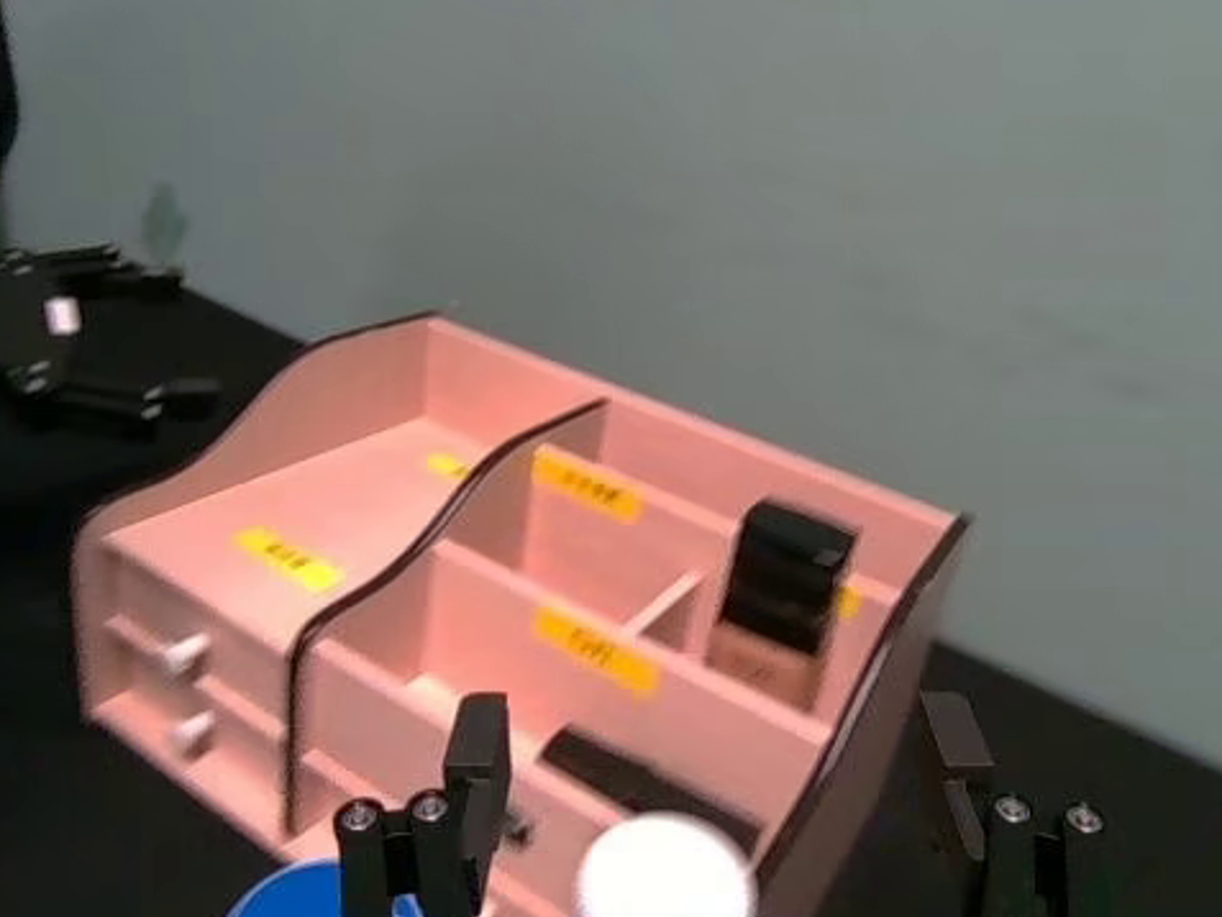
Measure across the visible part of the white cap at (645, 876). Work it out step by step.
Actual size ≈ 3.7 cm
Opposite edges: (574, 886), (749, 863)
Size in pixels = √((749 - 574)² + (886 - 863)²) = 177 px
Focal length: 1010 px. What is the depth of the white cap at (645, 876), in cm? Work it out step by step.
Depth = focal length × actual size / size in pixels = 1010 × 3.7 / 177 = 21.1 cm
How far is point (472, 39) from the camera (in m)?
0.649
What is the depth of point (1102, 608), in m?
0.525
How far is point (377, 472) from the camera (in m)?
0.457
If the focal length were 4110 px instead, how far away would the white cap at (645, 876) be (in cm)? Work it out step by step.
Depth = focal length × actual size / size in pixels = 4110 × 3.7 / 177 = 85.9 cm
